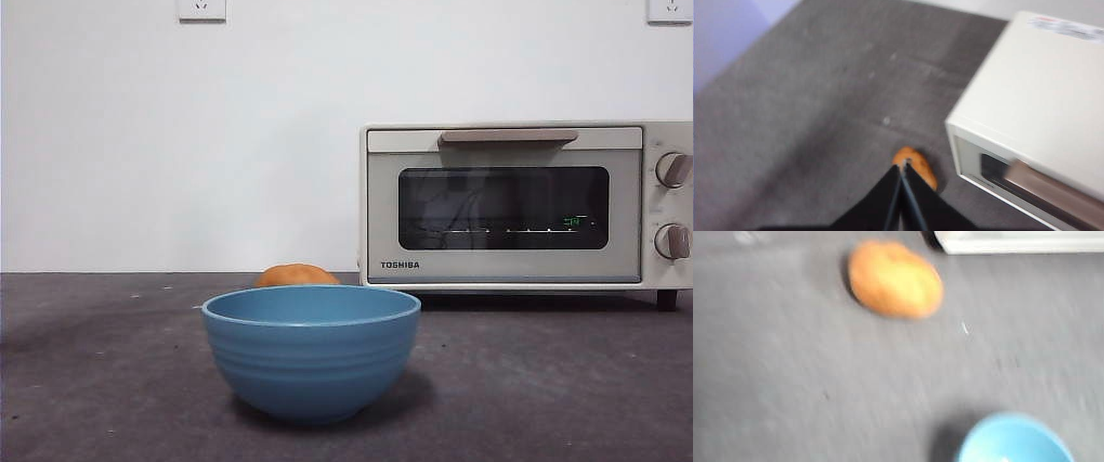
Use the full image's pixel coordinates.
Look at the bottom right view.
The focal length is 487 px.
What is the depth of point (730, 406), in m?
0.39
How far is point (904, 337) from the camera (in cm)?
48.0
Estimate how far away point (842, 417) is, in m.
0.42
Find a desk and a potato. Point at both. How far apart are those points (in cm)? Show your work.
Desk: at (693, 412), depth: about 37.9 cm
Potato: at (893, 280), depth: about 44.1 cm
Gap across the image: about 19.4 cm
Depth gap = 44.1 - 37.9 = 6.2 cm
Total distance = sqrt(gap across the image^2 + depth gap^2) = sqrt(19.4^2 + 6.2^2) = 20.4 cm
